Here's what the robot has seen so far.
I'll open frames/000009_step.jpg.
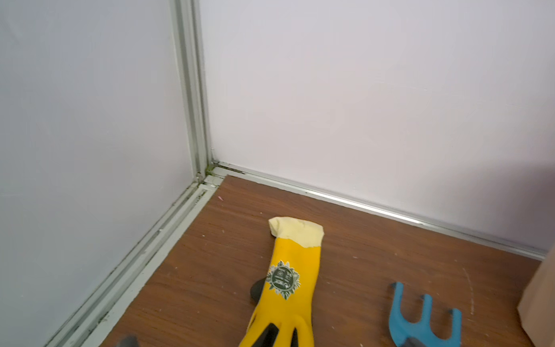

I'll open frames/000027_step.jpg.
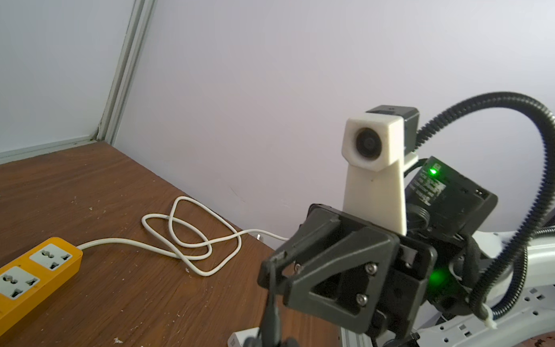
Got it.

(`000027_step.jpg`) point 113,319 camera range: 340 millimeters.
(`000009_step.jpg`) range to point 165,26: 370 millimeters.
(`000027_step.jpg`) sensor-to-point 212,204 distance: 705 millimeters.
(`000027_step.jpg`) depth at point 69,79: 539 millimeters.
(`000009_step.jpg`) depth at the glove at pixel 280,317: 274 millimeters.
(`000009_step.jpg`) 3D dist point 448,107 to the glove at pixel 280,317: 333 millimeters.
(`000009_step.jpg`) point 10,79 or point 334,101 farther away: Point 334,101.
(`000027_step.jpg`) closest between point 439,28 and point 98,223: Point 98,223.
